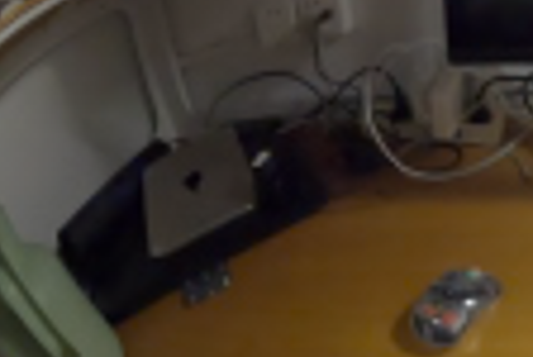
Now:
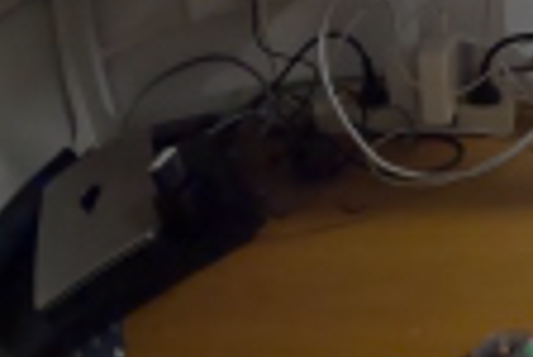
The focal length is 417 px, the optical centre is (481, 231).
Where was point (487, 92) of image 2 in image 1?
[483, 114]
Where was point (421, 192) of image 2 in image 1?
[430, 185]
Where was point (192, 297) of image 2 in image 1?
[279, 247]
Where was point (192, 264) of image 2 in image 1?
[279, 226]
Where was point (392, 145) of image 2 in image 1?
[413, 151]
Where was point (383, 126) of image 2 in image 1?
[408, 135]
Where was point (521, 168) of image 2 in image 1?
[498, 171]
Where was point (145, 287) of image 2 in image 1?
[245, 241]
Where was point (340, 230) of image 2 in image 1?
[376, 208]
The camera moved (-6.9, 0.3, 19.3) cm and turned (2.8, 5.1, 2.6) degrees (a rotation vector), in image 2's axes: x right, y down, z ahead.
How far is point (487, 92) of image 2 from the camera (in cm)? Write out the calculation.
Match in image 1: (483, 114)
Lens distortion: too large to triangulate
Estimated depth ≈ 44.1 cm
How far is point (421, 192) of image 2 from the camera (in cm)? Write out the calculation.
Match in image 1: (430, 185)
Lens distortion: small
Corrected for the turn = (430, 185) rotated by (-2.8, -5.1, -2.6) degrees = (390, 208)
Parallax in x = 390 - 421 = -31 px
Pixels from centre = 390 - 481 = -91 px
Depth = (focal length × move right - pixels from centre × move ahead) / parallax = (417 × (-6.9) - (-91) × 19.3) / (-31) = (-2877.3 - (-1756.3)) / (-31) = -1121 / (-31) = 36.2 cm
